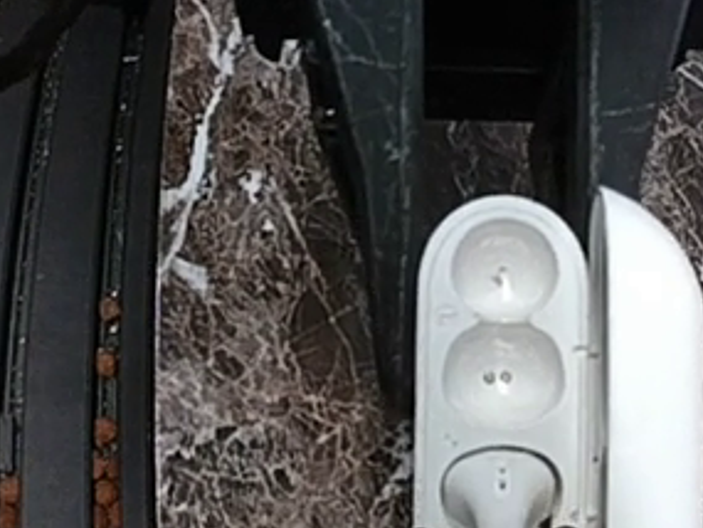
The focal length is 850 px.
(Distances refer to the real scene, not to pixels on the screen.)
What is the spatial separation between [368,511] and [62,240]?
0.129m

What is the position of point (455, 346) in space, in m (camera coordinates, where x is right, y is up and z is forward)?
(0.014, -0.011, 0.112)

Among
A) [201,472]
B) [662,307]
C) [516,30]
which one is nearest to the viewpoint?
[662,307]

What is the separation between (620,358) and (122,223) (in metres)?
0.213

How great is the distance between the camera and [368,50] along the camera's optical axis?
12.4 centimetres

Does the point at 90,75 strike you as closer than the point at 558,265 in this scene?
No

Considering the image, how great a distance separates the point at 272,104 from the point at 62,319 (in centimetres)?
11.2

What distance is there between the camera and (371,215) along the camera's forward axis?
122 millimetres

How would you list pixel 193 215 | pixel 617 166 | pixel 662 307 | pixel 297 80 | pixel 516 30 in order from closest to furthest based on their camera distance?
pixel 662 307, pixel 617 166, pixel 516 30, pixel 193 215, pixel 297 80

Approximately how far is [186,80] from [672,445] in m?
0.249

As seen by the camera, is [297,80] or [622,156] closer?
[622,156]

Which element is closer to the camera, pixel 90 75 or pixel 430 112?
pixel 430 112

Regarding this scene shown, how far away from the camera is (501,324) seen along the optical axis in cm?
11.2

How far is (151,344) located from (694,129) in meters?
0.259

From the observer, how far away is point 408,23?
124mm

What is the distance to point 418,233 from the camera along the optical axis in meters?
0.122

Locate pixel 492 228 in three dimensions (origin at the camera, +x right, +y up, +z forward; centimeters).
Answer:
(1.9, 0.5, 11.5)

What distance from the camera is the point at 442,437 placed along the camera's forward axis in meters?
0.111

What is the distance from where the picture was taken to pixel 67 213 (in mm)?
271

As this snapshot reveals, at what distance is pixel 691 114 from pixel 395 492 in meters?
0.230

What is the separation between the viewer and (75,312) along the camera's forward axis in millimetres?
259

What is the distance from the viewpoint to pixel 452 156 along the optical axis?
323 mm

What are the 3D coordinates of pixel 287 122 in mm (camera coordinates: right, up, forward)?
(-24, 52, 309)
